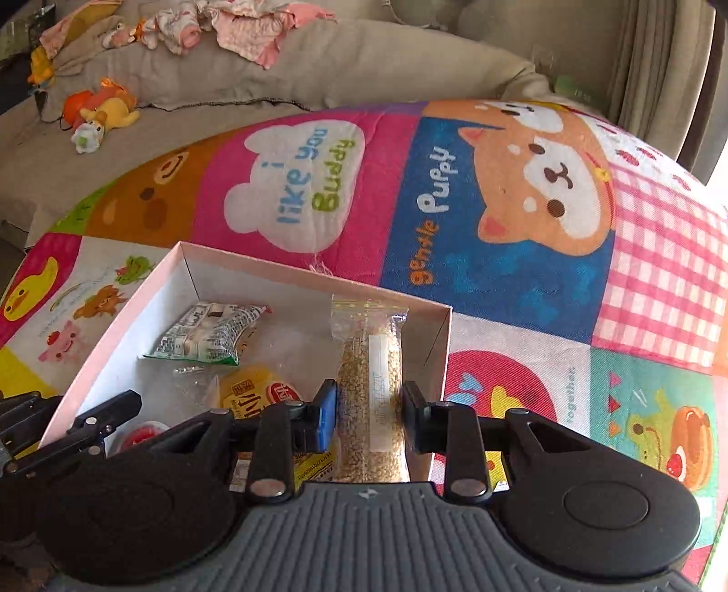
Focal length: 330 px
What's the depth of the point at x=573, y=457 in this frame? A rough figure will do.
0.06 meters
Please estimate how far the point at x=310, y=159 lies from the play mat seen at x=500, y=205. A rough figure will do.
0.17 meters
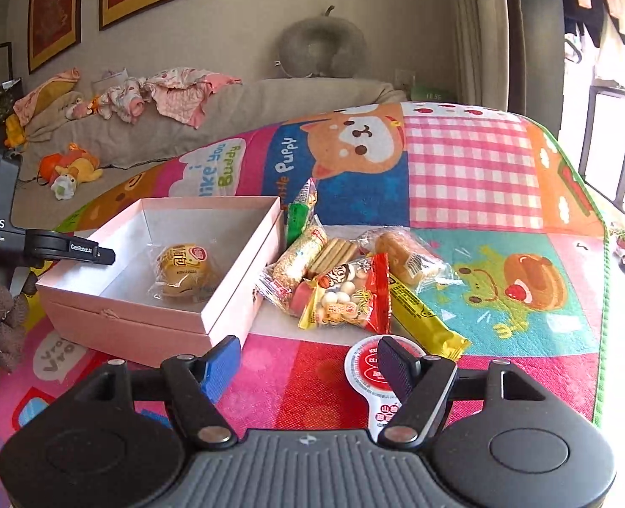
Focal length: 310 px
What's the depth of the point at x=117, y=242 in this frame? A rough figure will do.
0.33 meters
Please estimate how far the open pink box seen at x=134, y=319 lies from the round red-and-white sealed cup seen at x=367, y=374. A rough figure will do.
0.17 meters
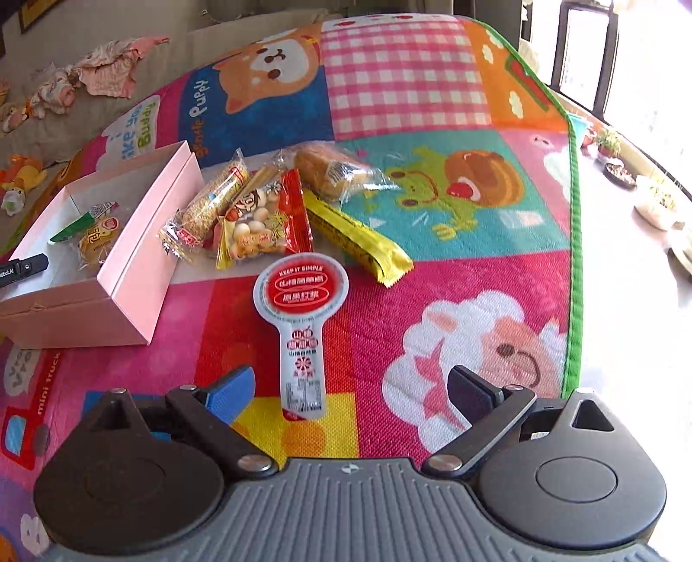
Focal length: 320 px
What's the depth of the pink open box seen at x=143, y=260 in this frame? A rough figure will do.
0.20 meters
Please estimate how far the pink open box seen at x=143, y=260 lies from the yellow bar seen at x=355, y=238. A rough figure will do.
0.15 meters
